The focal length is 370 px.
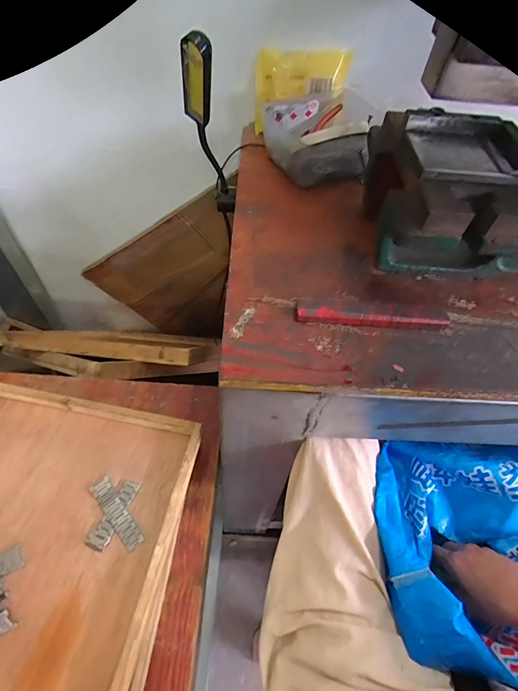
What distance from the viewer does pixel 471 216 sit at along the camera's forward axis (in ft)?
1.052

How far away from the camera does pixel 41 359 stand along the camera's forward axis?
0.707m

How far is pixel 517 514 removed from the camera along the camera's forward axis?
1.396ft

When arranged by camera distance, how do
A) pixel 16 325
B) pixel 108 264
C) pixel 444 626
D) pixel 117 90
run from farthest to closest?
1. pixel 16 325
2. pixel 108 264
3. pixel 117 90
4. pixel 444 626

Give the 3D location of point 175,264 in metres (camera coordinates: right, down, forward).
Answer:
(-0.198, -0.191, 0.873)

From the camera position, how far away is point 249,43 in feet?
1.855

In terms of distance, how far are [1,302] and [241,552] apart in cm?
86.7

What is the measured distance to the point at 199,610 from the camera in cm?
41.2

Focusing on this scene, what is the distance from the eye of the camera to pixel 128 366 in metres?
0.624

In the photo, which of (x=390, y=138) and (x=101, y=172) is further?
(x=101, y=172)

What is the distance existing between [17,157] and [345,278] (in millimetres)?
691

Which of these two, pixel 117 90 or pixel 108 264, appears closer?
pixel 117 90

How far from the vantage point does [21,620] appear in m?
0.361

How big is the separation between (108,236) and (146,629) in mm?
734

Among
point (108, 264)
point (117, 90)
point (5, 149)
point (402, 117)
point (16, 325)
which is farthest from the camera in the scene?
point (16, 325)

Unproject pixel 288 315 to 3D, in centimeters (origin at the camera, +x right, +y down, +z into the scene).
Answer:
(3.0, -3.1, 37.7)

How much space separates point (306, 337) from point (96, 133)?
581 millimetres

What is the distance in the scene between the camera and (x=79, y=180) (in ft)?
2.390

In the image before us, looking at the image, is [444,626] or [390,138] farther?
[390,138]

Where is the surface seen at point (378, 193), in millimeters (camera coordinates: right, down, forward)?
(147, -187, 456)

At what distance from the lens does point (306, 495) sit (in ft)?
1.351

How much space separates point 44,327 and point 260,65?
0.810 m

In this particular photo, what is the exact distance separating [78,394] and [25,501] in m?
0.165
